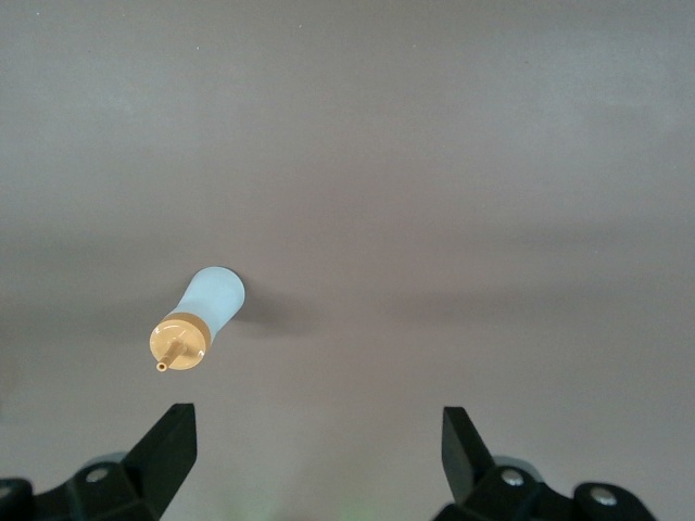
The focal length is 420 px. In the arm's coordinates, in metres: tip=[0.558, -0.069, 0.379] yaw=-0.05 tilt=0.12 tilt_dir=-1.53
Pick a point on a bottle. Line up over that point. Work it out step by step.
Bottle: pixel (181, 339)
Where the gripper would land: (335, 239)
Error right in the image ≈ -0.143 m
Error up in the image ≈ -0.063 m
Image right, in the arm's axes = (cos(yaw), sin(yaw)) = (cos(-0.05), sin(-0.05)) = (0.999, -0.050)
Image up, in the arm's axes = (-sin(yaw), cos(yaw)) = (0.050, 0.999)
Move = error right * image right + error up * image up = -0.143 * (0.999, -0.050) + (-0.063) * (0.050, 0.999) = (-0.146, -0.056) m
New position = tip + move = (0.558, -0.069) + (-0.146, -0.056) = (0.412, -0.125) m
Distance to move = sqrt((-0.146)^2 + (-0.056)^2) = 0.156 m
Lined up already (within 0.02 m)? 0.156 >= 0.02, so no
